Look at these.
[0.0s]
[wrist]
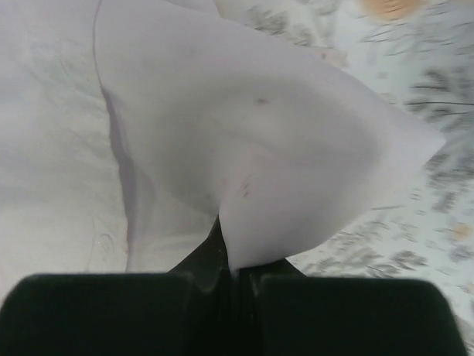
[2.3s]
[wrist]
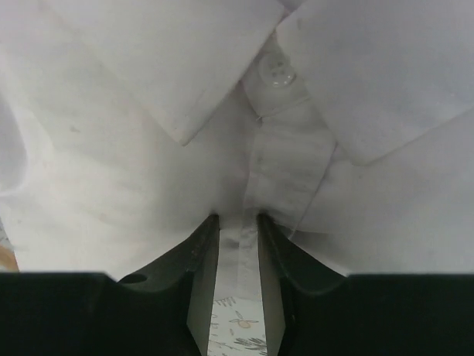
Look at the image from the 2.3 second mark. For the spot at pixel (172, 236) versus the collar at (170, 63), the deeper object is the spot at pixel (172, 236).
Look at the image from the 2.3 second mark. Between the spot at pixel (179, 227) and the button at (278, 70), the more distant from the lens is the spot at pixel (179, 227).
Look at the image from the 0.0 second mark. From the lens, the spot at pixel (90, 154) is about 0.181 metres away.
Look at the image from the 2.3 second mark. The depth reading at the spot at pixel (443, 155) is 0.107 metres.
